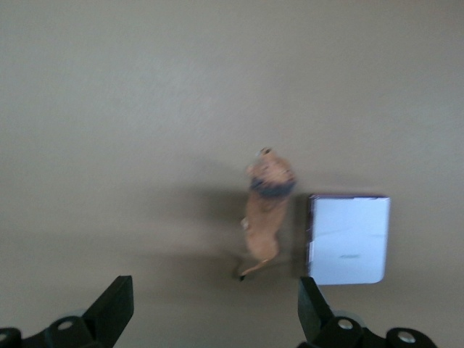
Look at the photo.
[request] Viewing the camera frame correctly, on which side of the gripper is the phone, left or right?
[reply] right
[request] If the photo were rotated 180 degrees, which side of the whole lion would the phone be on, right or left?
[reply] left
